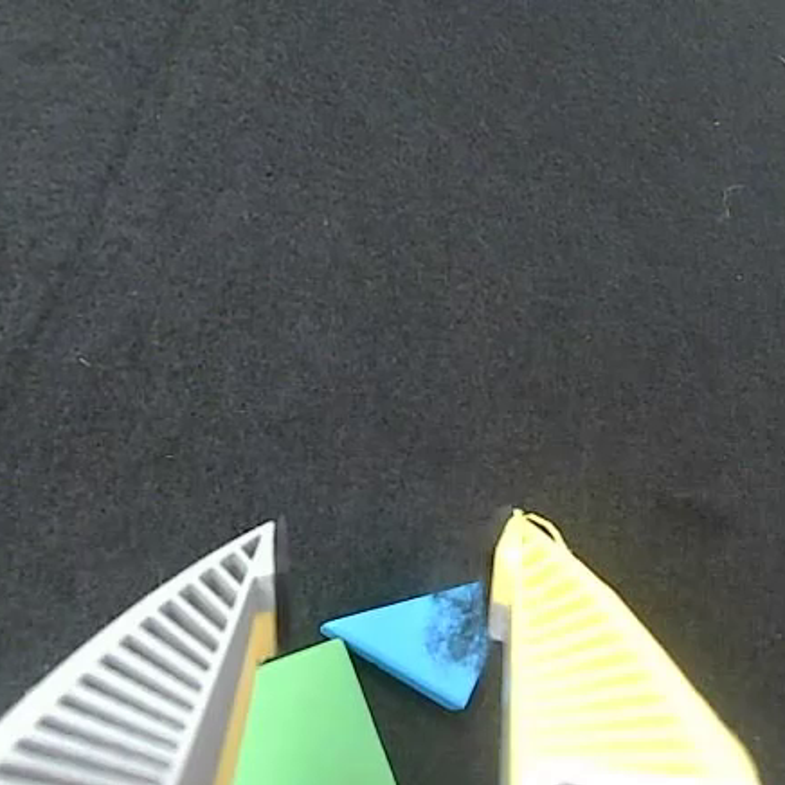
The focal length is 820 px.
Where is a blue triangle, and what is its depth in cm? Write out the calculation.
Position in the image: (413, 643)
Edges: (400, 602), (425, 698)
Span in pixels = √((425 − 400)² + (698 − 602)²) = 99 px
True span ≈ 2.0 cm
Depth = focal length × true span ÷ span in pixels = 820 × 2.0 ÷ 99 = 16.6 cm
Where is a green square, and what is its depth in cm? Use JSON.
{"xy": [305, 766], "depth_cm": 15.9}
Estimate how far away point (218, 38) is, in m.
0.24
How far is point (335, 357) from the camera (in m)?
0.21
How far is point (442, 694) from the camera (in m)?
0.17
